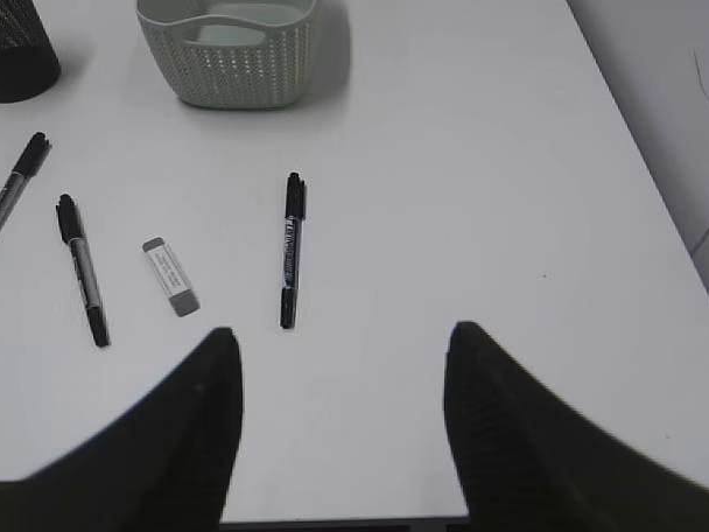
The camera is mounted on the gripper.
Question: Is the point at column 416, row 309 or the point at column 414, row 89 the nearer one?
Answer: the point at column 416, row 309

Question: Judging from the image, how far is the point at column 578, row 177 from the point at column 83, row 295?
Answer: 0.38 m

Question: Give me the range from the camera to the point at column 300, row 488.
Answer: 0.32 m

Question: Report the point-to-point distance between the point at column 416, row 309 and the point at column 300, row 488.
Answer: 0.14 m

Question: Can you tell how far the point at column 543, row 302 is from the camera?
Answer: 0.40 m

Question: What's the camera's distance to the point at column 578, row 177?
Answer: 0.47 m

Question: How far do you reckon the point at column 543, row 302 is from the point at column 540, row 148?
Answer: 0.16 m

